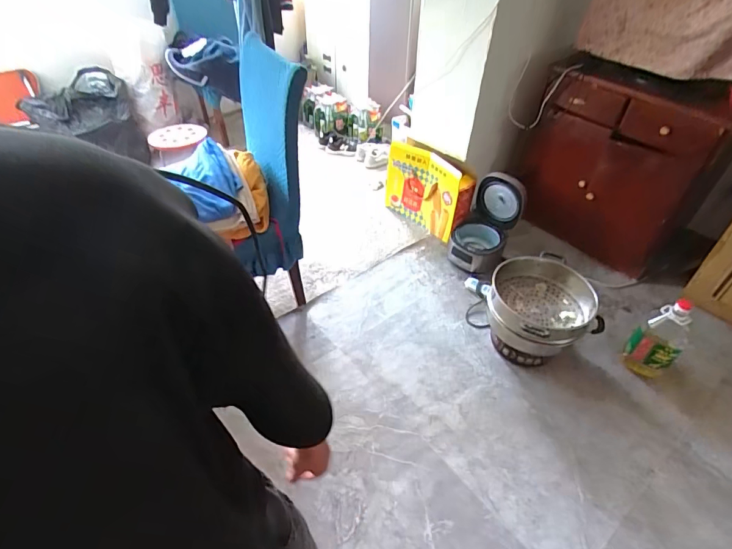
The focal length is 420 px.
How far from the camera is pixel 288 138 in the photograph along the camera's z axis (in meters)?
1.342

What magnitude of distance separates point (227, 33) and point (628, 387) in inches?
97.72

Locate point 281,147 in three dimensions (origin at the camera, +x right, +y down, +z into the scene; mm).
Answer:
(-276, -413, 1383)

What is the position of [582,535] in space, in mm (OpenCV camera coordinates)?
(637, 766, 1245)

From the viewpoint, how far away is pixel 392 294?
194.1 cm

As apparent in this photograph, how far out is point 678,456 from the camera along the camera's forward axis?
4.665 feet

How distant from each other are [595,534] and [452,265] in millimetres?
1170

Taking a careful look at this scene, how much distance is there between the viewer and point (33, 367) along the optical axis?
311mm

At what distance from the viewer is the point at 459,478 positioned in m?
1.367

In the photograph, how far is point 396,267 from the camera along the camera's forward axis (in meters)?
2.023

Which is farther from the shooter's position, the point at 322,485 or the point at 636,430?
the point at 636,430

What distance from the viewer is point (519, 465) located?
4.624 feet

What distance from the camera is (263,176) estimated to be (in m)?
1.486

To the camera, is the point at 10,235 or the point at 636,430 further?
the point at 636,430

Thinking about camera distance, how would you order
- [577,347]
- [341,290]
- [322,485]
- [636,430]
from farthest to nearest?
1. [341,290]
2. [577,347]
3. [636,430]
4. [322,485]

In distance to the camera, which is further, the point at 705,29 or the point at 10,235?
the point at 705,29

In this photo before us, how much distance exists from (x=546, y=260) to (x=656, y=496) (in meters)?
0.843

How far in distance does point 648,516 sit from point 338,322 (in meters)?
1.191

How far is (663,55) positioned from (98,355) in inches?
80.85

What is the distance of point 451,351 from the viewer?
1718 millimetres

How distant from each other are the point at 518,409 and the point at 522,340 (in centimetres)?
27.5

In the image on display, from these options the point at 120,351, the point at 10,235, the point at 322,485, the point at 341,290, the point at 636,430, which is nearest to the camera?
the point at 10,235

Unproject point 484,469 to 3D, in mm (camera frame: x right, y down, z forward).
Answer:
(391, 642, 1396)
